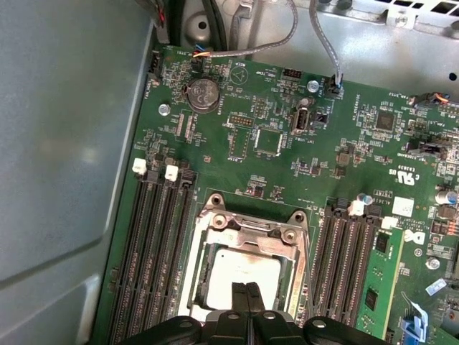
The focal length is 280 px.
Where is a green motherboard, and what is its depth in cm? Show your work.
Pixel: (251, 133)
Endpoints: (122, 194), (435, 196)
Span in pixels = √((435 - 122)² + (196 - 194)²) = 313 px
Actual span ≈ 20.8 cm
Depth = focal length · actual span / span in pixels = 280 · 20.8 / 313 = 18.6 cm
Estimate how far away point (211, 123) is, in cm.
19.0
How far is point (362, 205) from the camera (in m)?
0.169
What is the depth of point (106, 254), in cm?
18.7
